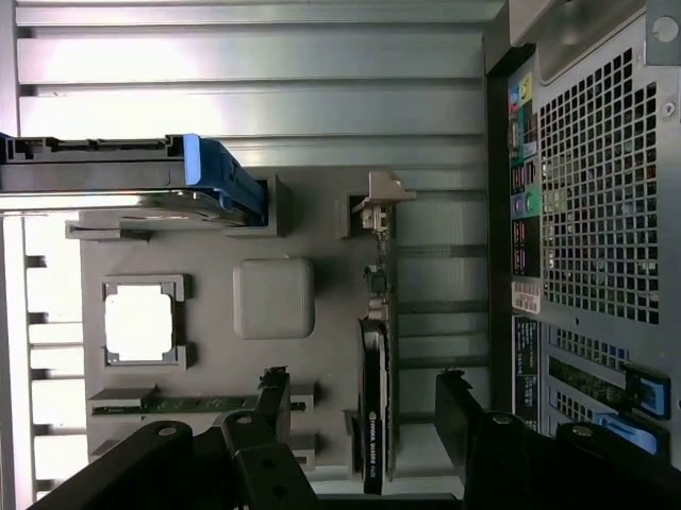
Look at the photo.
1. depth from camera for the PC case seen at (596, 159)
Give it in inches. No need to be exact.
8 in.
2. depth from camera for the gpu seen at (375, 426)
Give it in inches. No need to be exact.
9 in.
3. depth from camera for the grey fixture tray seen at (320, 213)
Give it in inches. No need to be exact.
11 in.
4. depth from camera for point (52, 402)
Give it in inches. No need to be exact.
12 in.
